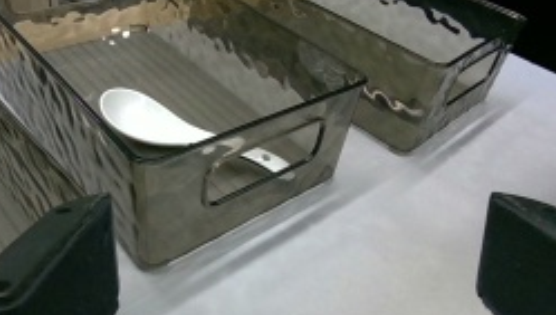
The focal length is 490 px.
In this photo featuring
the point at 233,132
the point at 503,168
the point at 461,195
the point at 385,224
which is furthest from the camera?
the point at 503,168

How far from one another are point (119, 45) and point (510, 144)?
0.342 meters

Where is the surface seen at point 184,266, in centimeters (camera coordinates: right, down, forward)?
(-5.0, 5.9, 25.5)

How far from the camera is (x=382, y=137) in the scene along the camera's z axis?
374 millimetres

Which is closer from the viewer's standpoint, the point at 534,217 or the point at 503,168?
the point at 534,217

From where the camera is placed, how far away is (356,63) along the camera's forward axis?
0.364 m

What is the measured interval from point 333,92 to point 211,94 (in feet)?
0.481

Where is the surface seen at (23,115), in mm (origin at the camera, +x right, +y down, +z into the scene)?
(-170, -28, 318)

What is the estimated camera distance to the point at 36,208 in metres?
0.235

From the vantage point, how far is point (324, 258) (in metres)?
0.277

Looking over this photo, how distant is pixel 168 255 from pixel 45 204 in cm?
6.6

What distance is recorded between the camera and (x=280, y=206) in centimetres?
30.3

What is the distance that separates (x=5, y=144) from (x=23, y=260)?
19.7 cm

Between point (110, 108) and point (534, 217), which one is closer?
point (534, 217)

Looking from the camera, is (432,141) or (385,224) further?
(432,141)

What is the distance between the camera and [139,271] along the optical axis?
24.8 centimetres

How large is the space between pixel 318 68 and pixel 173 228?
0.473ft

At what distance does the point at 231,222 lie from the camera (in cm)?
27.3

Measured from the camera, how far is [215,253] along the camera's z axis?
0.874 ft

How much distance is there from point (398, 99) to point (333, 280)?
15.1cm

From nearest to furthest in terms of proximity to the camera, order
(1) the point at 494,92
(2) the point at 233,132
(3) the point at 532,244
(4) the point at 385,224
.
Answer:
(3) the point at 532,244 < (2) the point at 233,132 < (4) the point at 385,224 < (1) the point at 494,92

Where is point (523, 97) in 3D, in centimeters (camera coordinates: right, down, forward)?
(23.4, -5.7, 47.2)

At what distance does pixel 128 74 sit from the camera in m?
0.393
